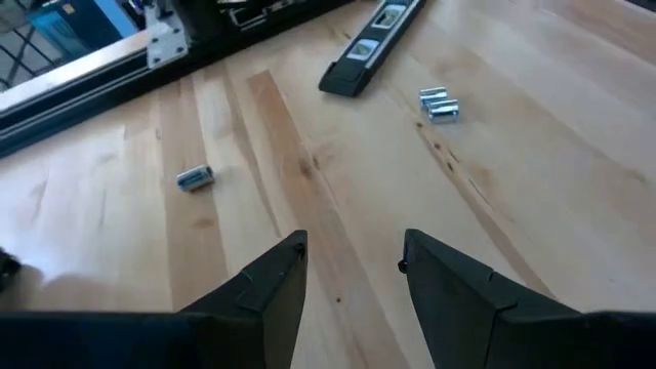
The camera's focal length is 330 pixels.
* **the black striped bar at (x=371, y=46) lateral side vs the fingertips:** right
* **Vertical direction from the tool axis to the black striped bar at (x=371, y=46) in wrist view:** up
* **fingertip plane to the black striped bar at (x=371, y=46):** 25 cm
